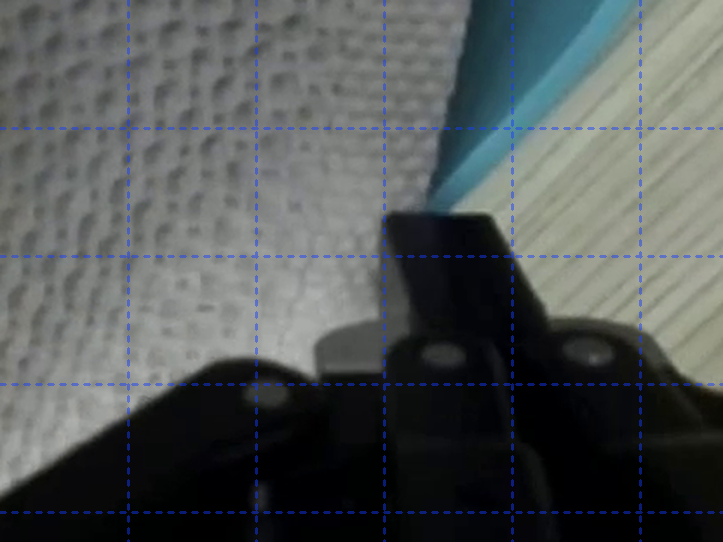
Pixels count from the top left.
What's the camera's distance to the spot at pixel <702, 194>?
22.4 centimeters.
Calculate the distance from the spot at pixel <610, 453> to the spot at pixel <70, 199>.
7.6 centimeters.
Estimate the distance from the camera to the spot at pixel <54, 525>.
10.1 centimeters.
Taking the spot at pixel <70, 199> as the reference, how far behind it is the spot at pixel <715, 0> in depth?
5.3 centimeters.
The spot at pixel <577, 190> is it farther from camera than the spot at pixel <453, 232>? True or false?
True.
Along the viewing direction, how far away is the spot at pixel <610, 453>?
11.1 centimeters.
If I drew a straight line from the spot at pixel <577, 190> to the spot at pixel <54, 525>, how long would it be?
13.8 centimeters.
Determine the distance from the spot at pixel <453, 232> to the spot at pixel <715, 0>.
7.9 centimeters.
